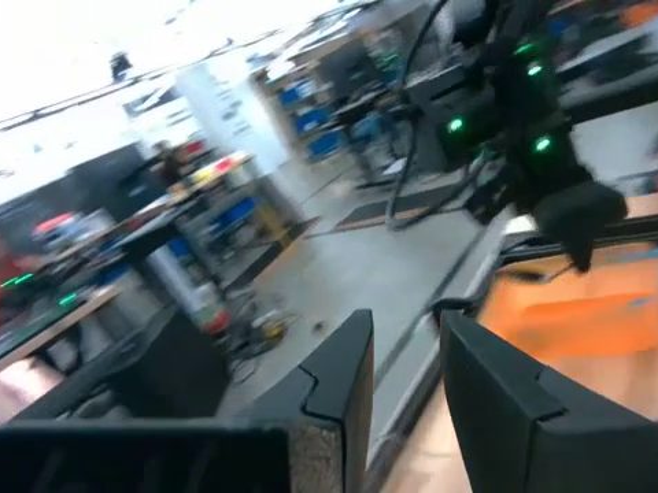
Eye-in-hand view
The depth gap between the spot at pixel (274, 381) and the farther spot at pixel (135, 289) is 0.8 m.
Measured from the camera, the closer of the spot at pixel (329, 63) and the spot at pixel (162, 171) is the spot at pixel (162, 171).
Relative to the camera, the spot at pixel (350, 74) is deeper than the spot at pixel (361, 390) by 4.3 m.
The distance from the spot at pixel (350, 74) to the spot at pixel (361, 390) is 4.7 m.
